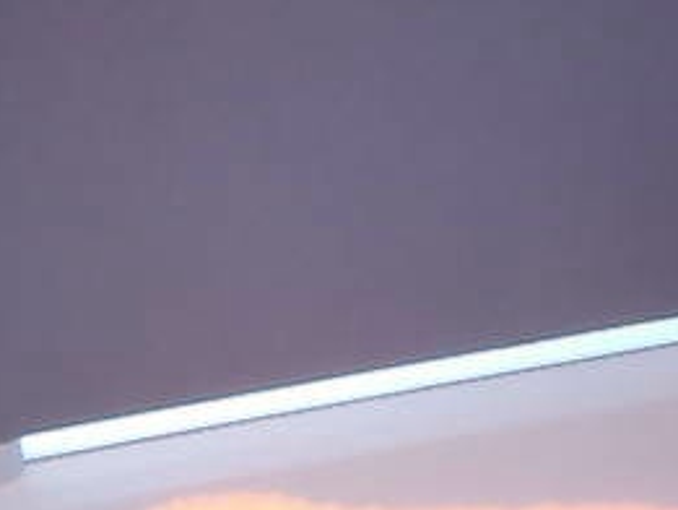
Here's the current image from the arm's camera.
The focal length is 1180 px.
depth order pixel column 510, row 271 vs pixel column 461, row 3 - farther = pixel column 510, row 271
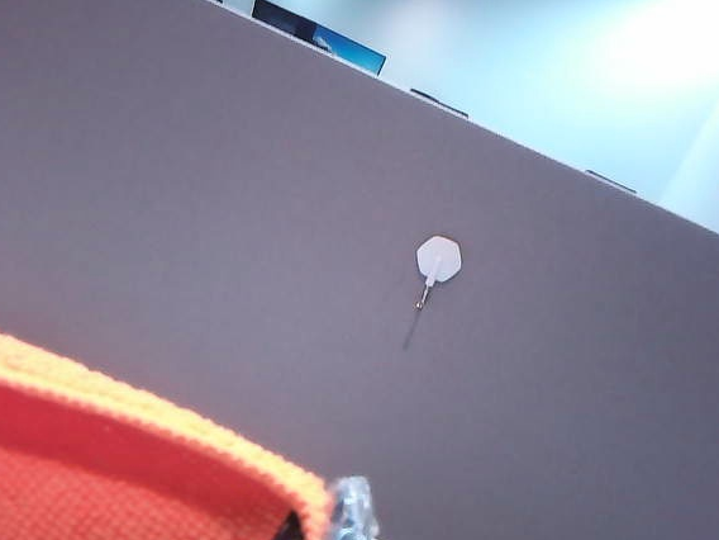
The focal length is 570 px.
depth order pixel column 318, row 459 vs pixel column 460, row 132 - farther = pixel column 318, row 459
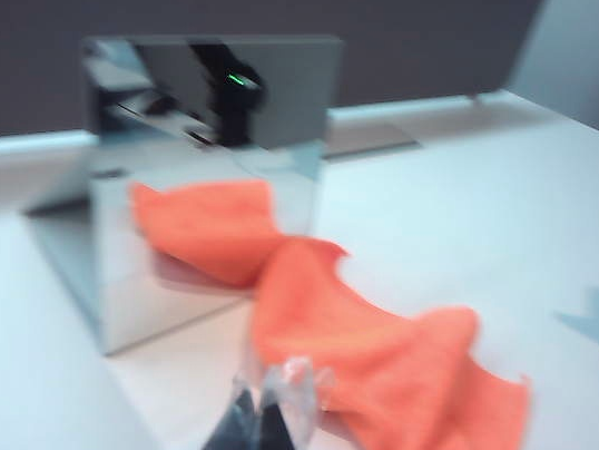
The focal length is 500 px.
depth order pixel column 231, row 217 vs pixel column 419, row 436 - farther = pixel column 231, row 217
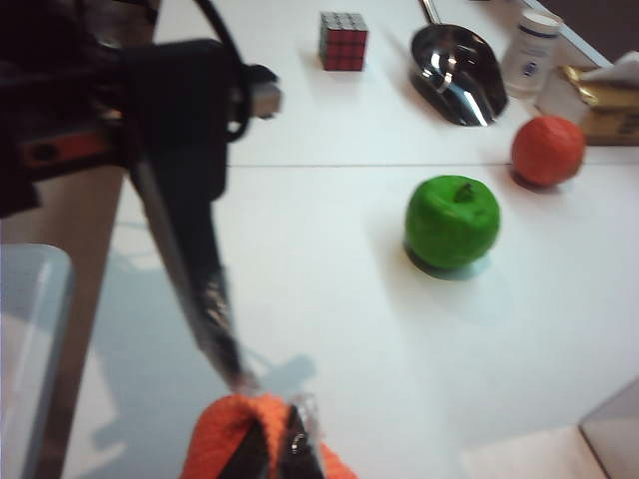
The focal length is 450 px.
depth order pixel column 418, row 157 vs pixel column 388, row 292 - farther = pixel column 418, row 157
